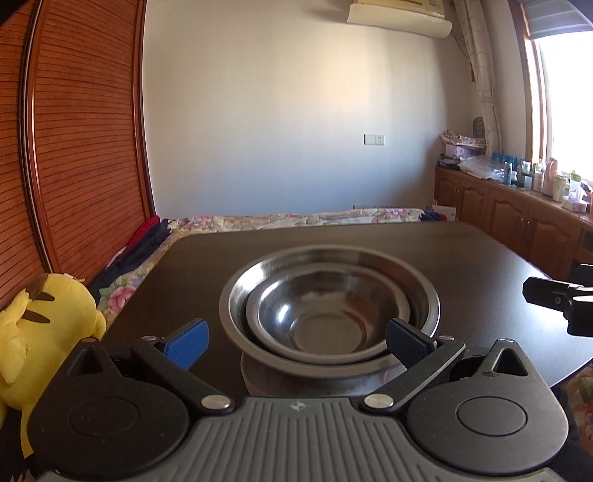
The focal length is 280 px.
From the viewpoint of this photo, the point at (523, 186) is 131cm away.
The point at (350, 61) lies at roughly 177cm from the camera.
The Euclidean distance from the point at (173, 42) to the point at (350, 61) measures 148cm.
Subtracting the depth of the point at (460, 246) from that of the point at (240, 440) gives -42cm.
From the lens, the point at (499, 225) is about 140cm away.
